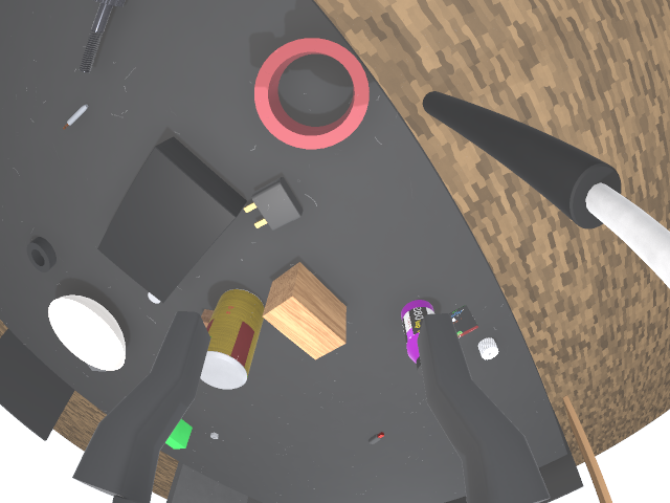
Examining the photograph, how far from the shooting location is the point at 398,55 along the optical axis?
103.2 cm

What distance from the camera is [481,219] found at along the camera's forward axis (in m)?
1.34

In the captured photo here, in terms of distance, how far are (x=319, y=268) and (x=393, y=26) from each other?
977mm

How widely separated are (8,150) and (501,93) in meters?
1.39

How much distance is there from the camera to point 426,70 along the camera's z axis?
1.05 metres

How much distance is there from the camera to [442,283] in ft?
1.42

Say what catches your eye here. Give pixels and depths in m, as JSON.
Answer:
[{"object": "box", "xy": [169, 218], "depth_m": 0.346}, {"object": "plug", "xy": [275, 204], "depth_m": 0.362}, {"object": "can", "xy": [232, 339], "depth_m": 0.368}, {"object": "bottle", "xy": [412, 326], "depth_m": 0.412}, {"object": "block", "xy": [307, 311], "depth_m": 0.373}, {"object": "bolt", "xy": [97, 33], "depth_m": 0.257}]

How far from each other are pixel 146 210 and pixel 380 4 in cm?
104.6

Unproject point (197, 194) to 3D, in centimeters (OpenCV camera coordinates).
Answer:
(-14.1, -5.8, 33.1)

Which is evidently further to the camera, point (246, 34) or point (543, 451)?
point (543, 451)

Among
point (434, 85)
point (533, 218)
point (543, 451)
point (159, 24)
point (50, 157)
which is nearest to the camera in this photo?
point (159, 24)

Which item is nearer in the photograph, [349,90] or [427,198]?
[349,90]

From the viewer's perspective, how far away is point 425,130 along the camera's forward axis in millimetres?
1165

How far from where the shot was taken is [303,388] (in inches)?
21.73

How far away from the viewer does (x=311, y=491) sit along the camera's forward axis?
2.699ft

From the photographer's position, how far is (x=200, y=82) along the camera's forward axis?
0.31 m

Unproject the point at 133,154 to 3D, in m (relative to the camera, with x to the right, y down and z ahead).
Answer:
(-0.240, -0.116, 0.353)

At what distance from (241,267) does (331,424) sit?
1.250 ft
